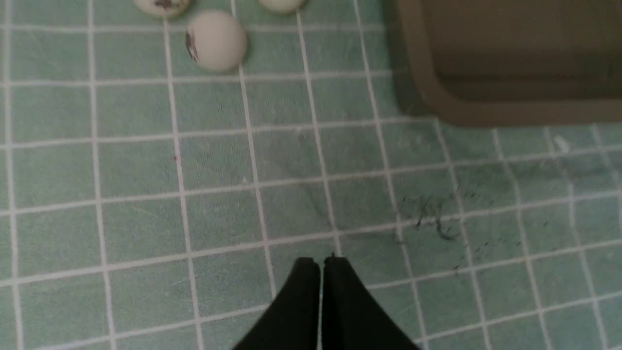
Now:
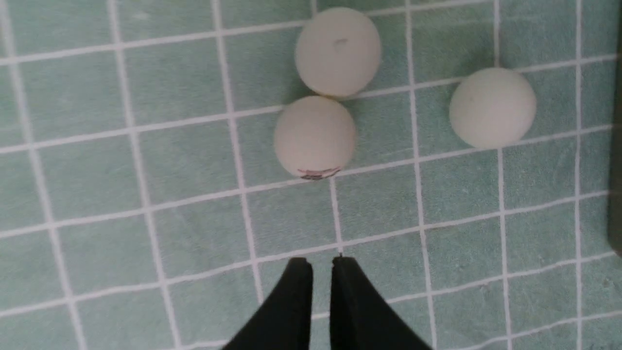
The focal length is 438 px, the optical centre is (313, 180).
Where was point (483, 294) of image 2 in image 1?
[297, 137]
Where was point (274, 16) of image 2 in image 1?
out of view
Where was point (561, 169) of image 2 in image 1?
[353, 47]
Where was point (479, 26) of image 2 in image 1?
out of view
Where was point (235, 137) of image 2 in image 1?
out of view
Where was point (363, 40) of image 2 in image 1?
out of view
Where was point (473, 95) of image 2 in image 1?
out of view
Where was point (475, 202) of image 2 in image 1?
[285, 63]
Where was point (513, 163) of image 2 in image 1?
[314, 38]
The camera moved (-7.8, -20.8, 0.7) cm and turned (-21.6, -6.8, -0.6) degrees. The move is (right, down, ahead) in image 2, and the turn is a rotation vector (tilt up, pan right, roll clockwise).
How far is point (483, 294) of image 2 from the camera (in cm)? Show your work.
Match in image 1: (297, 137)
Lens distortion: small
With the camera's turn undone = (297, 137) rotated by (21.6, 6.8, 0.6) degrees = (352, -46)
Parallax in y = -46 - 294 = -340 px
Pixels from centre = -46 - 180 = -226 px
Depth = (focal length * move down - pixels from centre * move ahead) / parallax = (438 * (-20.8) - (-226) * 0.7) / (-340) = (-9110.4 - (-158.2)) / (-340) = -8952.2 / (-340) = 26.3 cm
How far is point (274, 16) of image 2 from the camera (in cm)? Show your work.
Match in image 1: out of view, so can't triangulate
Estimated depth ≈ 22.9 cm
